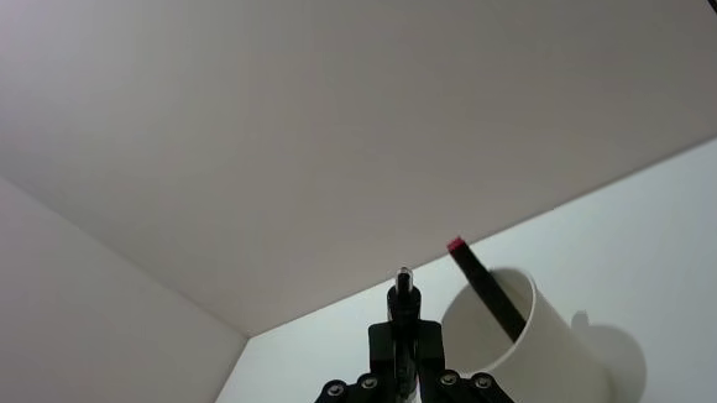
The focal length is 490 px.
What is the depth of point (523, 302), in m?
0.349
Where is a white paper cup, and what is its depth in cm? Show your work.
Location: (550, 375)
Opposite edges: (454, 300), (610, 397)
Size in the image = sqrt((610 - 454)^2 + (397 - 300)^2) = 184 px
Physical size ≈ 12.0 cm
Depth = focal length * physical size / size in the image = 490 * 12.0 / 184 = 32.0 cm
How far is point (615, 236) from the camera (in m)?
0.432
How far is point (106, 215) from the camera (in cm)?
81.9
